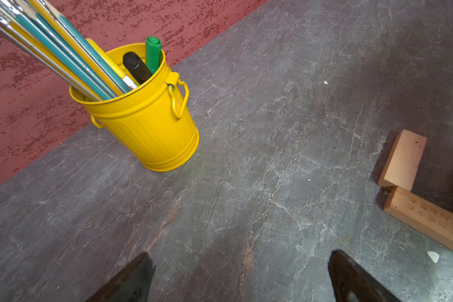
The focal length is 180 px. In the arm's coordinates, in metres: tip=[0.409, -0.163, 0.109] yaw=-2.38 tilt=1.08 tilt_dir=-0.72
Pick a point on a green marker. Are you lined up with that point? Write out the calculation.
Green marker: at (154, 45)
Spot straight below the gripper: (256, 273)
Error right in the image ~ -0.081 m
Error up in the image ~ 0.171 m
Image right, in the arm's axes = (cos(yaw), sin(yaw)) = (cos(-2.38), sin(-2.38)) = (-0.724, -0.690)
Image up, in the arm's axes = (-sin(yaw), cos(yaw)) = (0.690, -0.724)
Move = error right * image right + error up * image up = -0.081 * (-0.724, -0.690) + 0.171 * (0.690, -0.724) = (0.177, -0.068) m
Goal = tip + move = (0.409, -0.163) + (0.177, -0.068) = (0.586, -0.231) m
Distance to move = sqrt(0.177**2 + (-0.068)**2) = 0.190 m
Lined up (within 0.02 m)? 0.190 >= 0.02, so no
